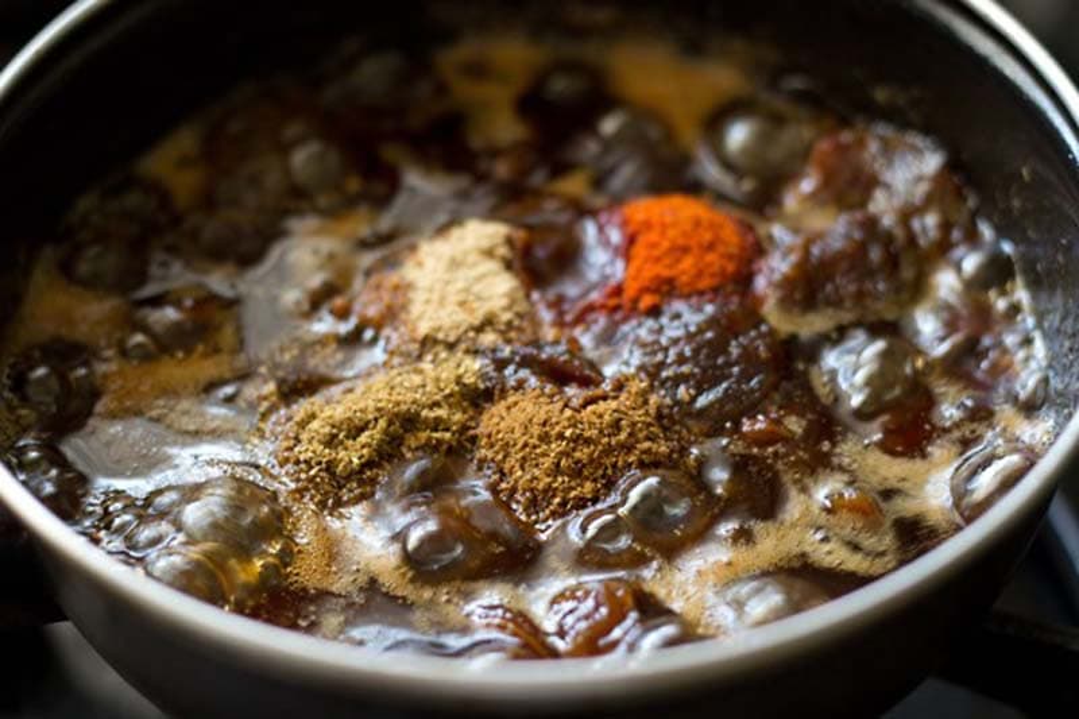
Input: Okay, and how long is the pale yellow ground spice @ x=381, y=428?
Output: Around 40mm
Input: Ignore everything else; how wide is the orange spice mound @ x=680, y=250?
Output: Around 26mm
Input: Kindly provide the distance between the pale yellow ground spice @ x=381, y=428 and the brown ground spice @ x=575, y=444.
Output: Around 36mm
